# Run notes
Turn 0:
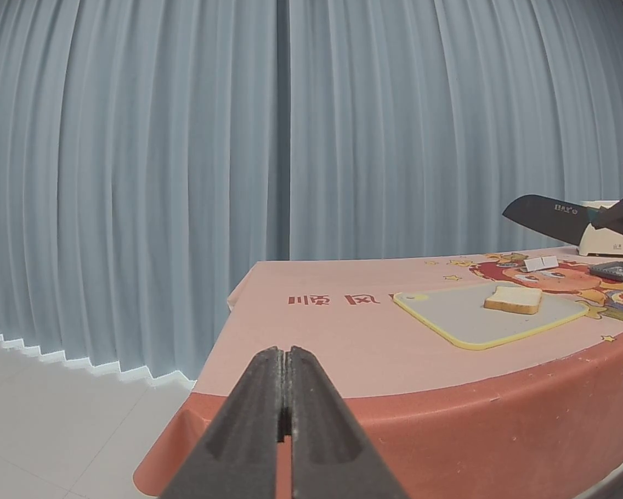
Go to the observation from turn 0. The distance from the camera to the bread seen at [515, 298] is 0.382 metres.
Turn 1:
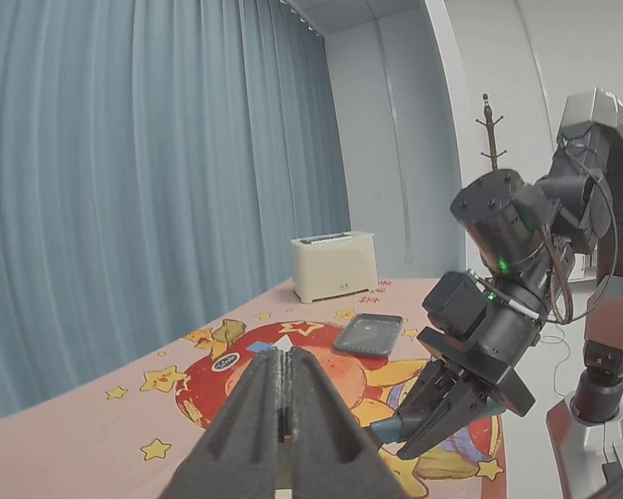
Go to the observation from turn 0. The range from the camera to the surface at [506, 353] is 0.271 metres.
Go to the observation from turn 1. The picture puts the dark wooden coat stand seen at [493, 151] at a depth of 2.186 metres.
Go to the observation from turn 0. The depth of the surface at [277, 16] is 1.039 metres.
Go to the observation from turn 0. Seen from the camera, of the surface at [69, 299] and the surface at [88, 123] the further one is the surface at [69, 299].
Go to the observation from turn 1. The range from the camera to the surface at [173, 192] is 1.059 metres.
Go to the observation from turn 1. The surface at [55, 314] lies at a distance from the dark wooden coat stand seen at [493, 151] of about 3.013 metres.
